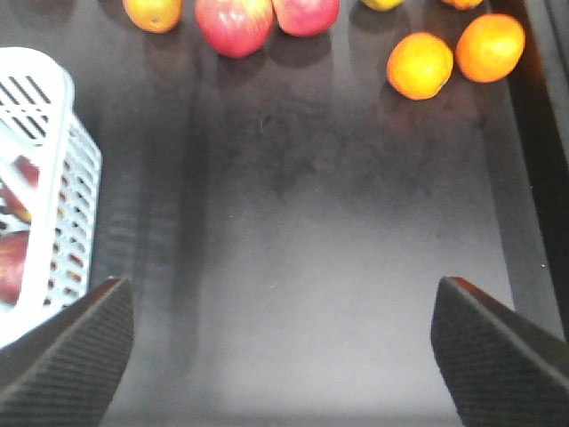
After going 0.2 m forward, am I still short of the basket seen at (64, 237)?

yep

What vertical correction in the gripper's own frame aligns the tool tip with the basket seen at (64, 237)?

down by 11.0 cm

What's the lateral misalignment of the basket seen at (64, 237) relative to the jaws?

left by 20.0 cm

